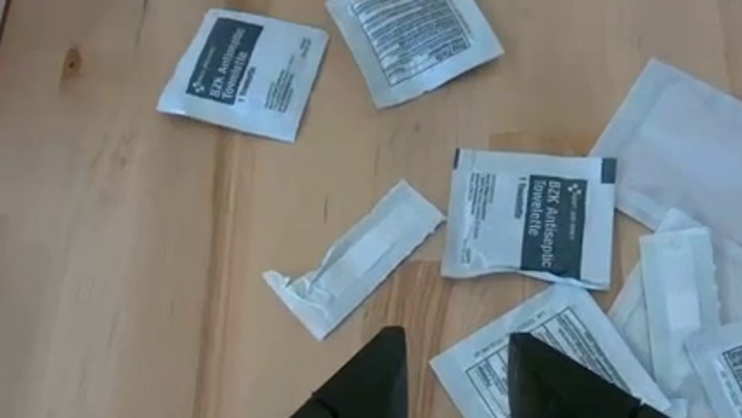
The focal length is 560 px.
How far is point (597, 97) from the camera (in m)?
0.20
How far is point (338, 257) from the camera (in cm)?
19.7
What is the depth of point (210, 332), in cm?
19.5
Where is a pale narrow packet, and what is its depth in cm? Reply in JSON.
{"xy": [328, 292], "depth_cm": 19.4}
